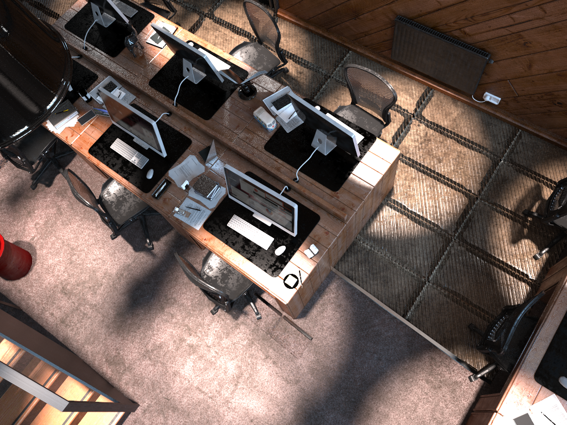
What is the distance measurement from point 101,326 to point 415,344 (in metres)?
3.08

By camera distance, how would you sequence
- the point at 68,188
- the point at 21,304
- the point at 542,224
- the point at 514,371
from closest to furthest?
1. the point at 514,371
2. the point at 542,224
3. the point at 21,304
4. the point at 68,188

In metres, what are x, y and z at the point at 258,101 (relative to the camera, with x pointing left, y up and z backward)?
(0.24, 1.10, -4.86)

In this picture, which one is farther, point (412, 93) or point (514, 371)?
point (412, 93)

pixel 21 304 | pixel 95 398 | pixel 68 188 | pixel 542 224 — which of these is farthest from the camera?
pixel 68 188

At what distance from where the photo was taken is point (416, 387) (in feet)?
14.4

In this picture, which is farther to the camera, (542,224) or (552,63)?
(542,224)

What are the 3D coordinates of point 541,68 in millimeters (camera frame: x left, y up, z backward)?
(-2356, 1319, -4489)

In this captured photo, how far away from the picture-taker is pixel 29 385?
334 centimetres

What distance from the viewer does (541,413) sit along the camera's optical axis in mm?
3544

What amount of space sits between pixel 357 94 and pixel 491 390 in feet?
9.79

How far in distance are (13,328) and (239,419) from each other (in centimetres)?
214

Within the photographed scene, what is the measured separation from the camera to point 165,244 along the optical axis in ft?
17.1

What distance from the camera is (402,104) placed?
5.51 meters

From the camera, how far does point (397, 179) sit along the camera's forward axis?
5179 millimetres

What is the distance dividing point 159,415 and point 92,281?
1.55m

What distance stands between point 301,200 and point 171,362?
2.02 metres

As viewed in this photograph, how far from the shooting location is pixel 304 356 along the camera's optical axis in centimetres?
460

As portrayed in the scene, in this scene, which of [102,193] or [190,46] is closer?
[190,46]

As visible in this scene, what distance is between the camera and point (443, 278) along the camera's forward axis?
4.74 meters

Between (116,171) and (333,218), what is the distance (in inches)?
84.5

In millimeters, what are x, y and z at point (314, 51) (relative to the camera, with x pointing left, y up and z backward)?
(-379, 1953, -5942)

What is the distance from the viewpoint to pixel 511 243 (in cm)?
478
